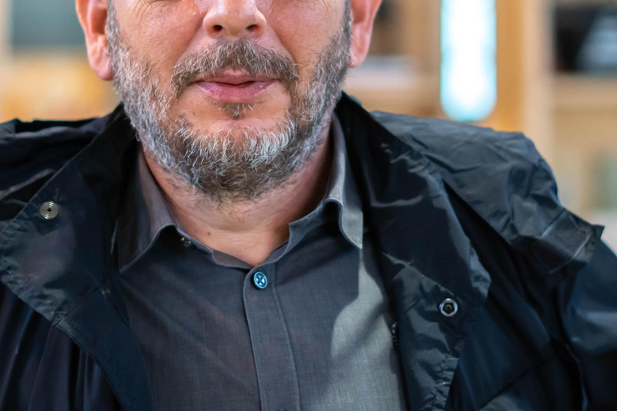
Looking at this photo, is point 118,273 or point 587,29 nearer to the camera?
point 118,273

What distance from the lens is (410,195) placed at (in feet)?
4.01

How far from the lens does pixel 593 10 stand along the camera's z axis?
4114mm

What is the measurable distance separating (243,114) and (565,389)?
0.48m

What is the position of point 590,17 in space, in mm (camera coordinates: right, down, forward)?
(1089, -728, 4119)

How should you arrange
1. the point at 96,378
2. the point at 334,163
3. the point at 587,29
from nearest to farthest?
the point at 96,378
the point at 334,163
the point at 587,29

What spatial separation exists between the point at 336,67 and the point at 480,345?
13.4 inches

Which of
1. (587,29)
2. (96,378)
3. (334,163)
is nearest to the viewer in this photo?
(96,378)

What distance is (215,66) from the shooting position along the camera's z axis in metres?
1.10

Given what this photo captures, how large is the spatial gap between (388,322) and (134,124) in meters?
0.36

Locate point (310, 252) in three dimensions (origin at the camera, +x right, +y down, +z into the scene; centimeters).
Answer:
(0, 5, 122)

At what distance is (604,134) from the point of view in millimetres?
4386

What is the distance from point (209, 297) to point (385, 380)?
209mm

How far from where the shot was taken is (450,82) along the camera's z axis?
4.70 m

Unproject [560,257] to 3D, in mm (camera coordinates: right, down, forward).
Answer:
(270, 55, 1161)

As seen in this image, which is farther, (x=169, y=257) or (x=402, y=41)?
(x=402, y=41)

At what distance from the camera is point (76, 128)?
1.23m

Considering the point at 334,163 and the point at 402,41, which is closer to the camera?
the point at 334,163

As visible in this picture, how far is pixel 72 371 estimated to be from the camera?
110 cm

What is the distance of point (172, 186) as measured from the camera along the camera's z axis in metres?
1.20

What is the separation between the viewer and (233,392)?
112cm

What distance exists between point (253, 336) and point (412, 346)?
169 mm

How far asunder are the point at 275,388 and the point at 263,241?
7.2 inches
